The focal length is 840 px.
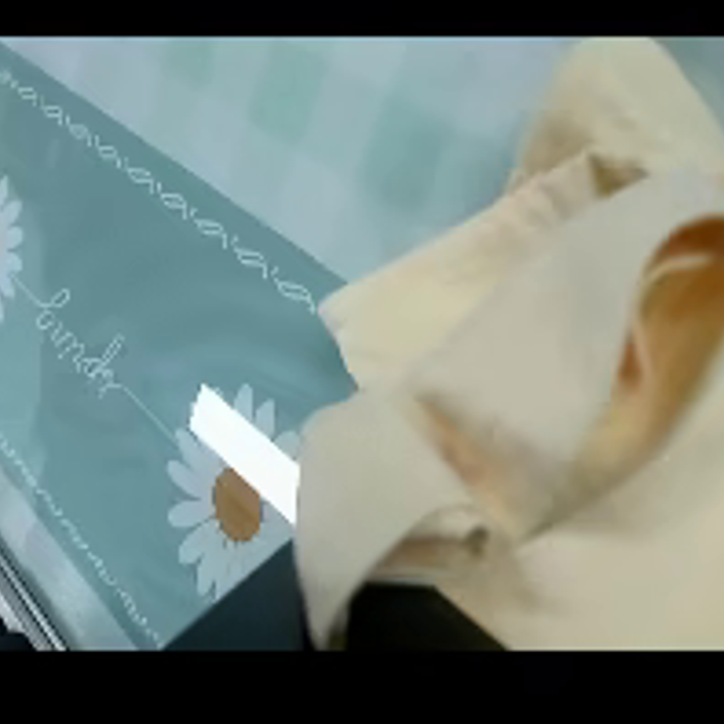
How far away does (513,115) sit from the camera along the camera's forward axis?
12.40 inches

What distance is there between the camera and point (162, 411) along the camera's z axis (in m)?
0.48

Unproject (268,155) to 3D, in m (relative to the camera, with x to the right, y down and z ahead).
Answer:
(-0.045, -0.099, 0.404)

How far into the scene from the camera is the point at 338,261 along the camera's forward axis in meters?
0.38

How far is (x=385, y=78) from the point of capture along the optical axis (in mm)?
354

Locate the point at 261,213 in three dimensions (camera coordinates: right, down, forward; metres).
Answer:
(-0.049, -0.073, 0.412)

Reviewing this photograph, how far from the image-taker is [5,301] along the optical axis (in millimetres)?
605

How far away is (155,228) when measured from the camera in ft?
1.55

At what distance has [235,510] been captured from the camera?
17.37 inches

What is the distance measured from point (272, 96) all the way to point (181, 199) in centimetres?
8.7

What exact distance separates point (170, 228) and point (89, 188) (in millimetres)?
88

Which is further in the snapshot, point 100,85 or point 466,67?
point 100,85

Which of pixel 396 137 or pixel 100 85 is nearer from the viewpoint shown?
pixel 396 137

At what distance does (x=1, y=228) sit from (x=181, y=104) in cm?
22.7

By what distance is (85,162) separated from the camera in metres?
0.52

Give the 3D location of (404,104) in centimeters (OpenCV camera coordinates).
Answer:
(1.7, -10.6, 34.9)

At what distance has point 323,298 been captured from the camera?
1.256 feet

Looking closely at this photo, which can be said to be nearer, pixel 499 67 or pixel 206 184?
pixel 499 67

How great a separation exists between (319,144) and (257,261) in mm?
68

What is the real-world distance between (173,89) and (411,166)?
17.2cm

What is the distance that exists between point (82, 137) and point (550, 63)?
0.32 metres
